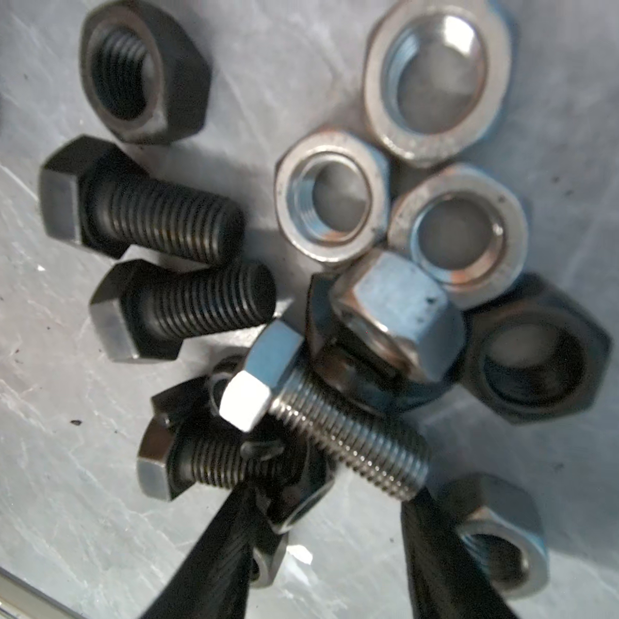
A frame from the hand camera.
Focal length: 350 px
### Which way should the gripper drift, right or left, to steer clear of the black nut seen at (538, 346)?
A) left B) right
A

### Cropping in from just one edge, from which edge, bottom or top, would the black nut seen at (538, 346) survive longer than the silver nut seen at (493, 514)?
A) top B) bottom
B

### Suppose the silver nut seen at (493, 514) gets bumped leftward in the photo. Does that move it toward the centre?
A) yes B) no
A

